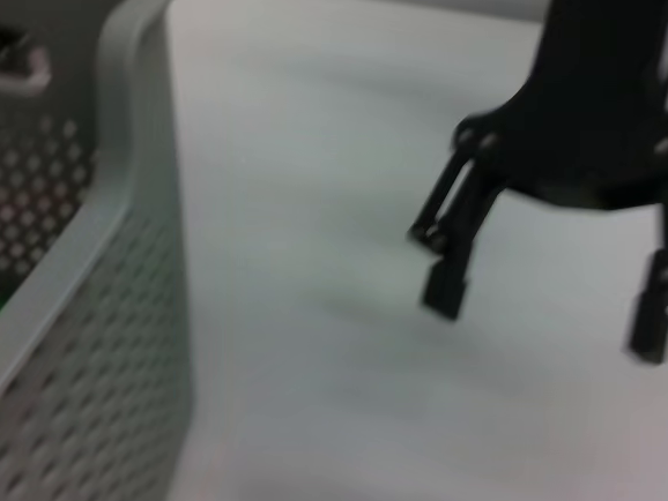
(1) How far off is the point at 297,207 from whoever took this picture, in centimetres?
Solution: Depth: 42.8 centimetres.
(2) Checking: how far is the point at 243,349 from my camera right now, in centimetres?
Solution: Its depth is about 33.7 centimetres.
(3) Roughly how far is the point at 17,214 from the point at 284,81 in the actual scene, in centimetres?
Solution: I'd say 29.6 centimetres.
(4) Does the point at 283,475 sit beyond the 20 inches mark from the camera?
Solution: No
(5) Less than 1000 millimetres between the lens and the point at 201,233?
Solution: Yes
